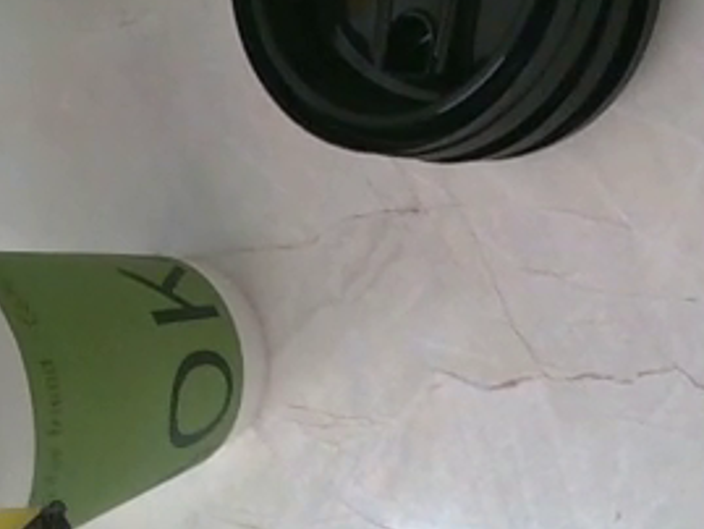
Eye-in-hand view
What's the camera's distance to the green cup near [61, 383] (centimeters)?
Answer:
About 25.5 centimeters.
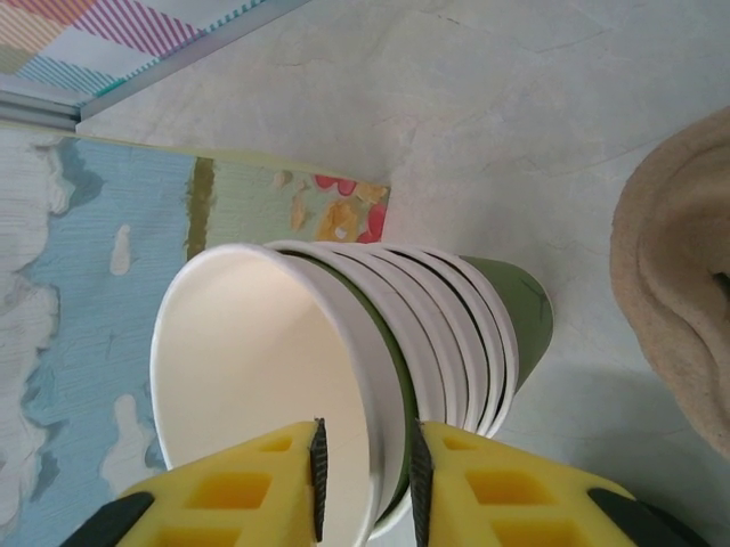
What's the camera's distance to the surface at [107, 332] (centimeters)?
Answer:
About 18.3 centimeters.
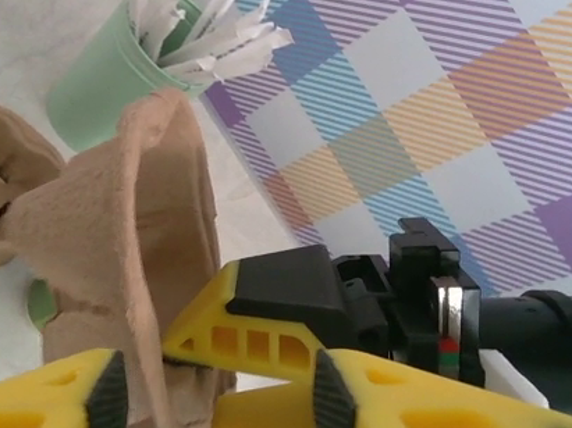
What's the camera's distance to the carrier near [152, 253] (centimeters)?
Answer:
About 20.2 centimeters.
